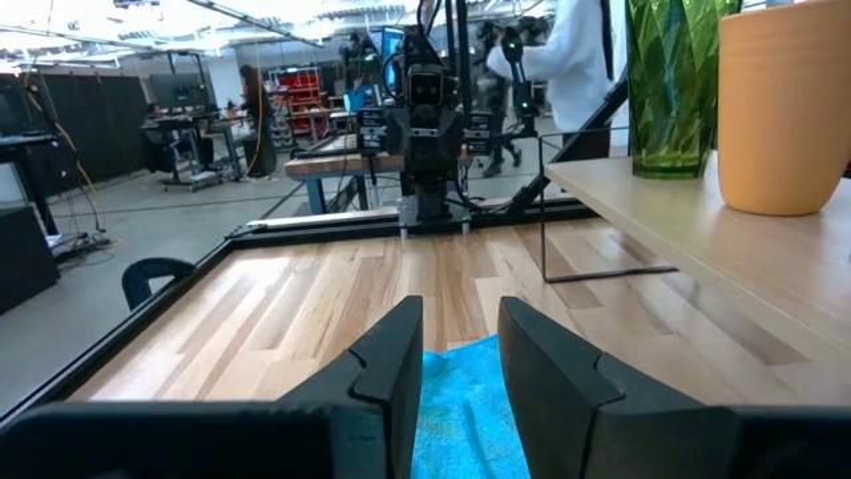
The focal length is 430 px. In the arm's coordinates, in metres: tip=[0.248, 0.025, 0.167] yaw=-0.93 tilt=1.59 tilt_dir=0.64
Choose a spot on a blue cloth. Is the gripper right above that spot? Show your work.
Blue cloth: pixel (468, 447)
Spot straight below the gripper: below the picture
Error right in the picture ≈ -0.002 m
Error up in the picture ≈ 0.135 m
Picture right, in the arm's axes = (cos(yaw), sin(yaw)) = (cos(-0.93), sin(-0.93)) = (0.598, -0.802)
Picture up, in the arm's axes = (-sin(yaw), cos(yaw)) = (0.802, 0.598)
Move = error right × picture right + error up × picture up = -0.002 × (0.598, -0.802) + 0.135 × (0.802, 0.598) = (0.107, 0.082) m
New position = tip + move = (0.248, 0.025) + (0.107, 0.082) = (0.355, 0.107) m
Length of the move = √(0.107² + 0.082²) = 0.135 m
Lined up (within 0.02 m)? 0.135 ≥ 0.02, so no
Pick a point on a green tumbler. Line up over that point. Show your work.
Green tumbler: pixel (672, 25)
Spot straight below the gripper: below the picture
Error right in the picture ≈ 0.197 m
Error up in the picture ≈ 0.293 m
Picture right, in the arm's axes = (cos(yaw), sin(yaw)) = (cos(-0.93), sin(-0.93)) = (0.598, -0.802)
Picture up, in the arm's axes = (-sin(yaw), cos(yaw)) = (0.802, 0.598)
Move = error right × picture right + error up × picture up = 0.197 × (0.598, -0.802) + 0.293 × (0.802, 0.598) = (0.353, 0.017) m
New position = tip + move = (0.248, 0.025) + (0.353, 0.017) = (0.601, 0.042) m
Length of the move = √(0.353² + 0.017²) = 0.353 m
Lined up already (within 0.02 m)? 0.353 ≥ 0.02, so no
